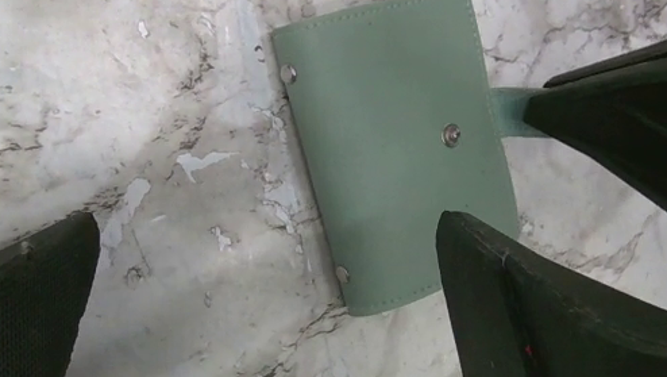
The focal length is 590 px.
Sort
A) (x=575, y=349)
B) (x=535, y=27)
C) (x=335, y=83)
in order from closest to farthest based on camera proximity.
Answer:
1. (x=575, y=349)
2. (x=335, y=83)
3. (x=535, y=27)

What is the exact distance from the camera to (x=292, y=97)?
0.197m

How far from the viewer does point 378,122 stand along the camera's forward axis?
0.202 m

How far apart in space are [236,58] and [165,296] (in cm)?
8.0

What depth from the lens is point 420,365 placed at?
0.787ft

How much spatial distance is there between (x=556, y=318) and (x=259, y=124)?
0.129 m

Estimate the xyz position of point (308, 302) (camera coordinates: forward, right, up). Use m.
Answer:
(0.209, -0.009, -0.040)

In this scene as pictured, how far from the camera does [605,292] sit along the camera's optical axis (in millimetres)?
97

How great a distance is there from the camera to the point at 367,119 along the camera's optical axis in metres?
0.200

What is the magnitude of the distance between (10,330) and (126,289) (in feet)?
0.238

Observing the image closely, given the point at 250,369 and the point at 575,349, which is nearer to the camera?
the point at 575,349

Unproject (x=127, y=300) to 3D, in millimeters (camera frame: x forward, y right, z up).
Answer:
(173, -61, -33)

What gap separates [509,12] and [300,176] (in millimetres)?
136

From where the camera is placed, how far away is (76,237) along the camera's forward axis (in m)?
0.130

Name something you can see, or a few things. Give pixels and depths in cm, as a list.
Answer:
- closed sage-green card holder (388, 145): 20.4 cm

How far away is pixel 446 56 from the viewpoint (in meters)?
0.214

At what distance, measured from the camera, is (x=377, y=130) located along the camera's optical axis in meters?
0.202

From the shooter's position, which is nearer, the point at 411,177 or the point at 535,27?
the point at 411,177
